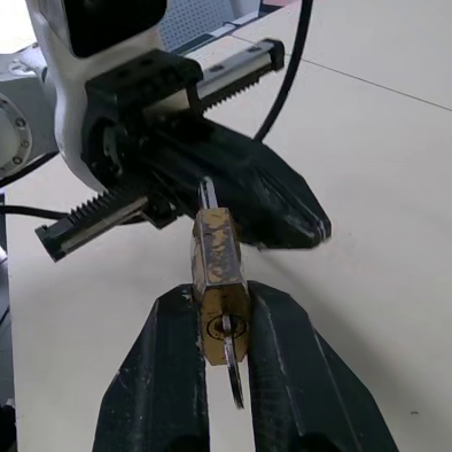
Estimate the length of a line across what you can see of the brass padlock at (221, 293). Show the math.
Actual span ≈ 1.0 cm
Edge pixels: (195, 296), (246, 291)
Span in the image = √((246 − 195)² + (296 − 291)²) = 51 px
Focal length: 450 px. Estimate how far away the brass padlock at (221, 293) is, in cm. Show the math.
Depth = focal length × actual span ÷ span in the image = 450 × 1.0 ÷ 51 = 8.8 cm
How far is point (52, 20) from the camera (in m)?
0.151
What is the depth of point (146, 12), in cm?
15.4
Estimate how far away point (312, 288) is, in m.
0.269
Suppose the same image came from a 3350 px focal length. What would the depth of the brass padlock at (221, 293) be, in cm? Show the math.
Depth = focal length × actual span ÷ span in the image = 3350 × 1.0 ÷ 51 = 65.7 cm
